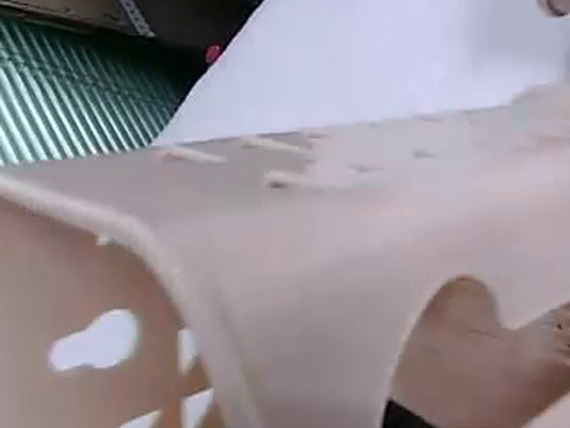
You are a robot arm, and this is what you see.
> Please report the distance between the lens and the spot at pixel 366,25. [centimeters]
About 36.3 centimeters
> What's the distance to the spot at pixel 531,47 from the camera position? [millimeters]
About 310 millimeters
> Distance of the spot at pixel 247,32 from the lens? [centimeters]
About 40.9 centimeters
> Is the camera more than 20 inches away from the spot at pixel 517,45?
No
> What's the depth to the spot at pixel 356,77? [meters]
About 0.364 meters
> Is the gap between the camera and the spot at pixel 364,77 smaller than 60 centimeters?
Yes
